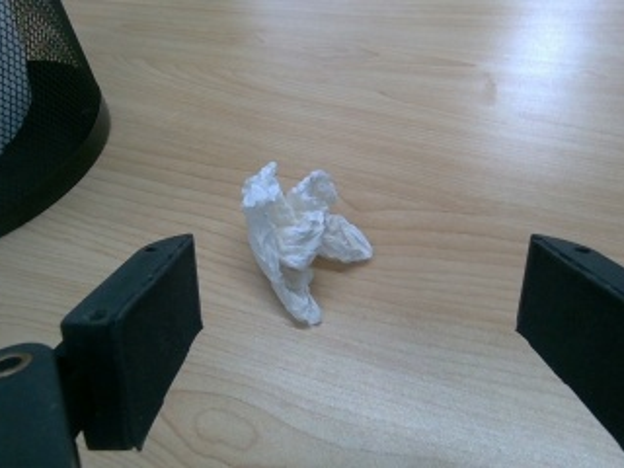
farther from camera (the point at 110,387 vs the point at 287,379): The point at 287,379.
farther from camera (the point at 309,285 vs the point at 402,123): The point at 402,123.
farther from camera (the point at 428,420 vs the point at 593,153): The point at 593,153.
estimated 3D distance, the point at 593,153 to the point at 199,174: 21.8 cm.
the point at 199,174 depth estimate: 24.4 cm.
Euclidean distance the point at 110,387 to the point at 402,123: 22.8 cm.
